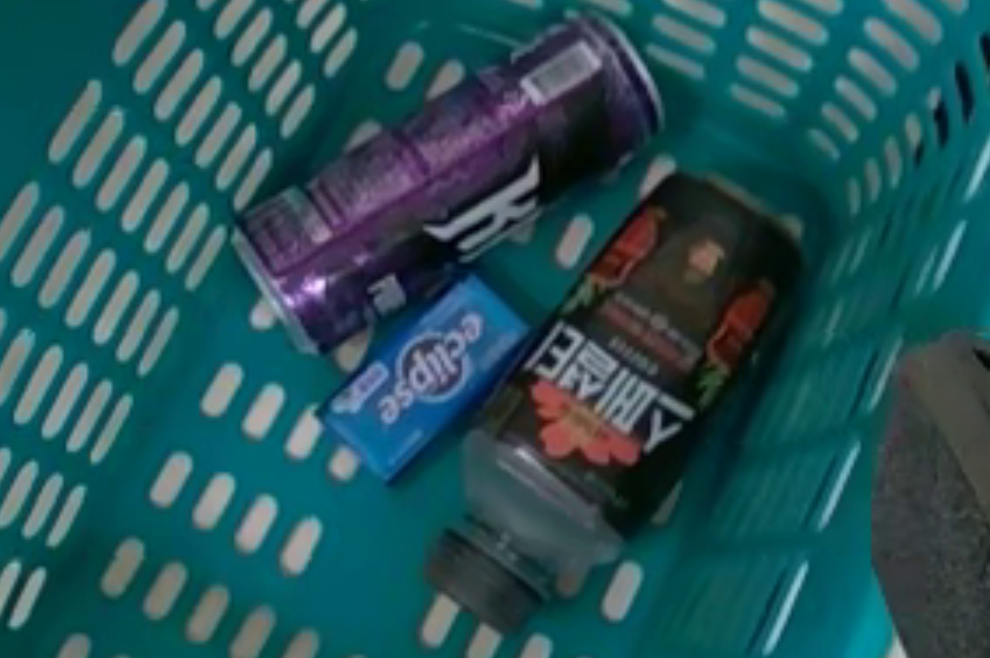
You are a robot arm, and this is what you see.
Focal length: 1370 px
**How long is the coffee bottle seen at [634, 369], measured along its longest visible side? Roughly is fine.**
159 mm

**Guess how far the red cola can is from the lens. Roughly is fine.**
I can't find the red cola can in this picture.

**please estimate depth for the purple can seen at [449, 183]
Roughly is fine.**
465 mm

